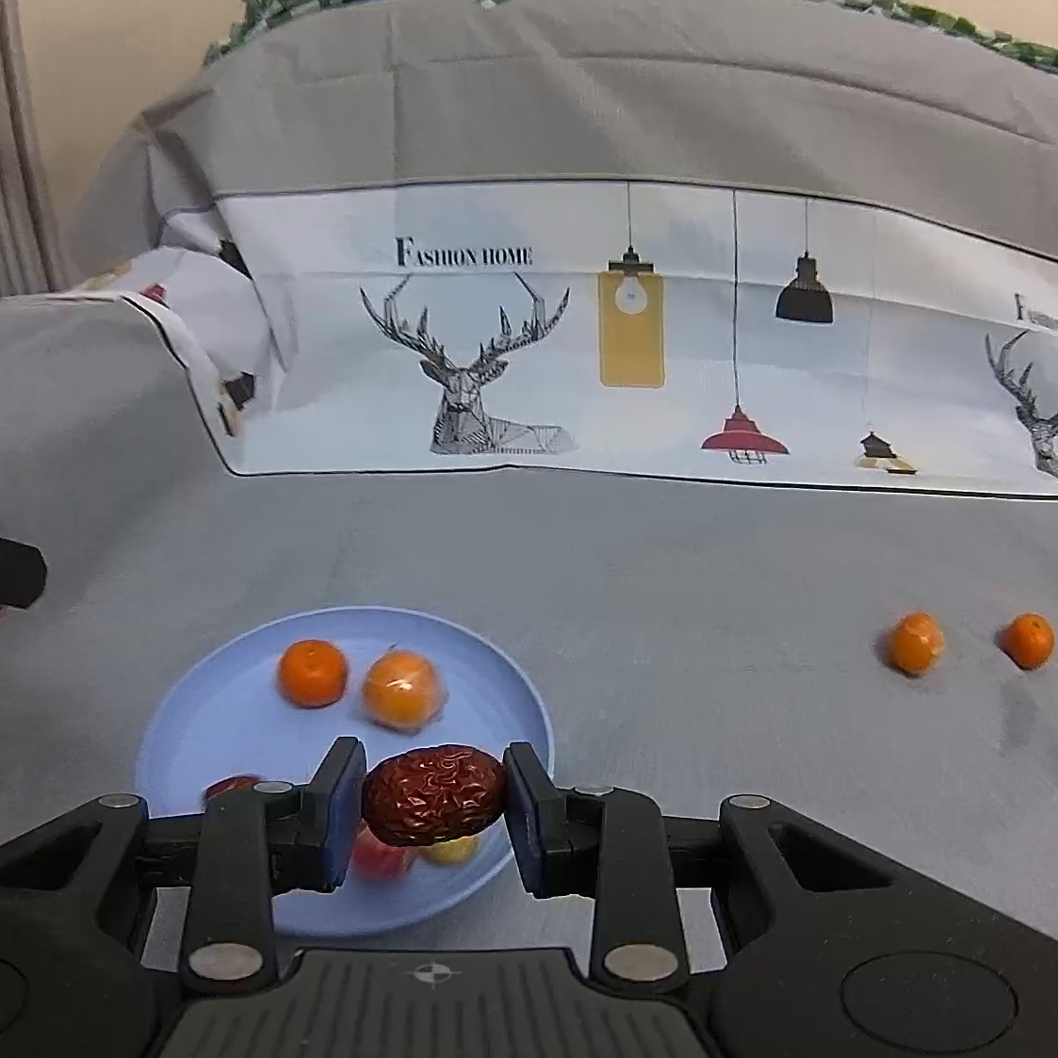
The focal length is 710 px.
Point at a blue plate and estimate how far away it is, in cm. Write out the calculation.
Pixel: (224, 719)
Edges: (150, 723), (528, 680)
Span in the image = sqrt((528 - 150)^2 + (723 - 680)^2) = 380 px
Real span: about 19.5 cm
Depth = focal length * real span / span in the image = 710 * 19.5 / 380 = 36.4 cm
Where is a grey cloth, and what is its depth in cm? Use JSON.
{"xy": [695, 634], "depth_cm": 40.3}
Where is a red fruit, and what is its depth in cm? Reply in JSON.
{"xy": [386, 864], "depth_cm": 27.8}
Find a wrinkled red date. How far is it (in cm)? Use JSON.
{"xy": [429, 795], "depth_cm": 12.7}
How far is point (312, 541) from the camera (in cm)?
50.3
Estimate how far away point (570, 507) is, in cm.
51.8
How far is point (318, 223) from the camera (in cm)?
59.8
